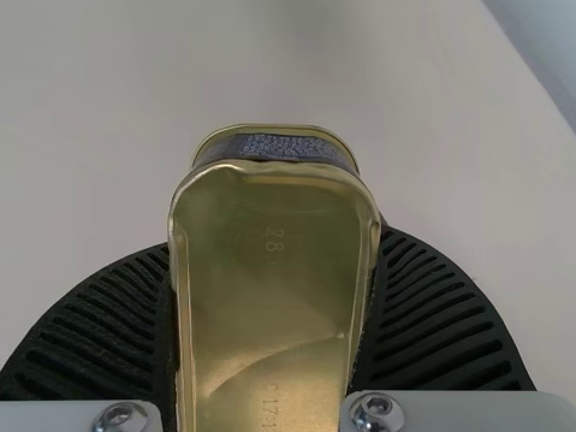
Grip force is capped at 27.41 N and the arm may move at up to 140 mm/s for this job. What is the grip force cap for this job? 27.41 N
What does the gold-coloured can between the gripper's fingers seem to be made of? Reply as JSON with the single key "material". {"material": "metal"}
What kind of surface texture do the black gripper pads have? The black pads are covered in raised parallel ridges.
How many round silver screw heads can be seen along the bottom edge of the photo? There are two round silver screw heads.
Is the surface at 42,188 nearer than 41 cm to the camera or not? yes
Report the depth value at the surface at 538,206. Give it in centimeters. 35.8 cm
